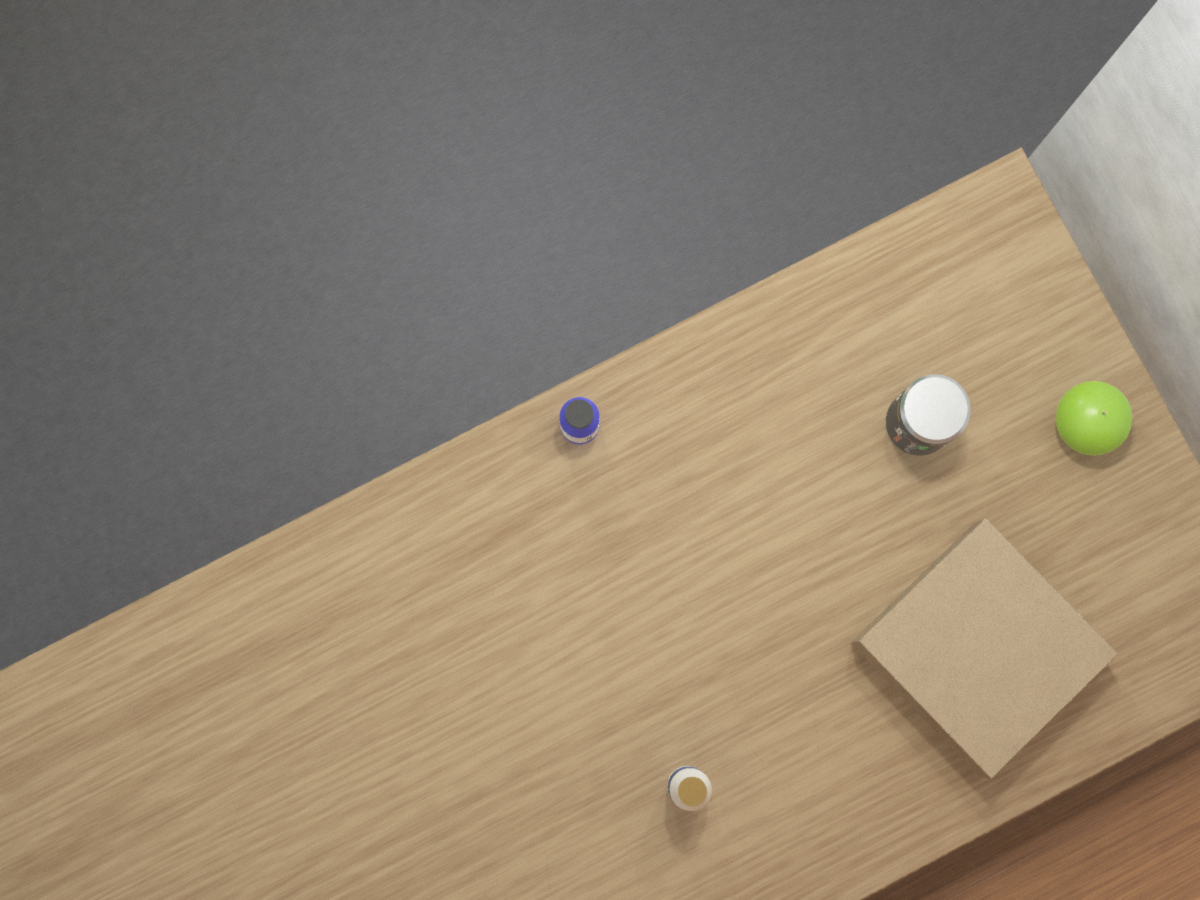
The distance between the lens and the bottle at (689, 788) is 1.98 m.
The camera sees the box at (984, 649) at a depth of 2.04 m.
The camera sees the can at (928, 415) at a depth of 2.03 m.
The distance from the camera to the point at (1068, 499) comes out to 2.13 m.
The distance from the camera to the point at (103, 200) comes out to 2.98 m.
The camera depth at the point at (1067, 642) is 2.04 m.
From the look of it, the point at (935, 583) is 2.05 m from the camera.
